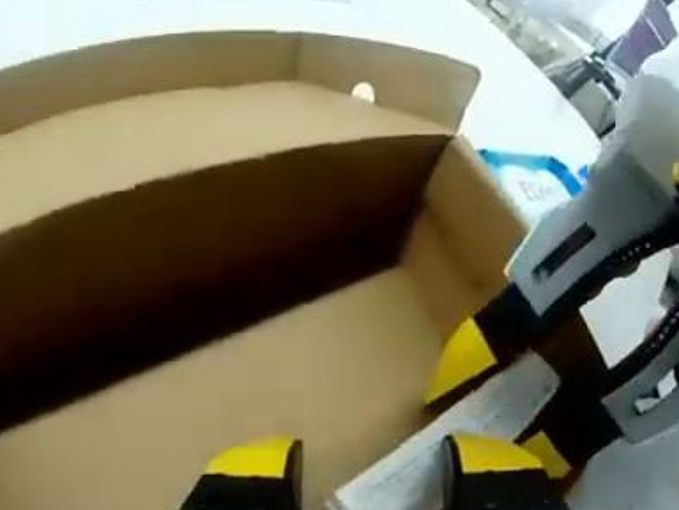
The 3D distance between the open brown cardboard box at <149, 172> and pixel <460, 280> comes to 0.157 meters.
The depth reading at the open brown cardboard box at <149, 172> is 0.097 meters.
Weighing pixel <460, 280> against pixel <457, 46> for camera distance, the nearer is pixel <460, 280>.
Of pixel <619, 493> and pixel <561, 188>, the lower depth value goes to pixel <619, 493>.
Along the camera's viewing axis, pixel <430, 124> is 0.174 meters out.
